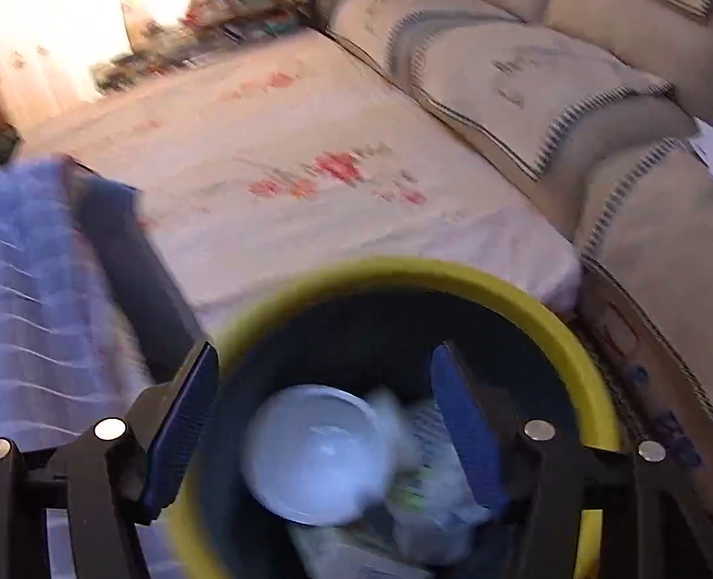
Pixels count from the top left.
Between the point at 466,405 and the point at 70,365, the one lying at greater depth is the point at 70,365.
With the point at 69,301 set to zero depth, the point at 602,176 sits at 434 mm.
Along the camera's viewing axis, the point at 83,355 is 217 mm out.
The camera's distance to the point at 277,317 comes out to 239 mm.
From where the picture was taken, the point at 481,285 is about 227 mm away.
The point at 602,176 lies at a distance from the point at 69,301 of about 827 mm.
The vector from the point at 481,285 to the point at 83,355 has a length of 248 mm.
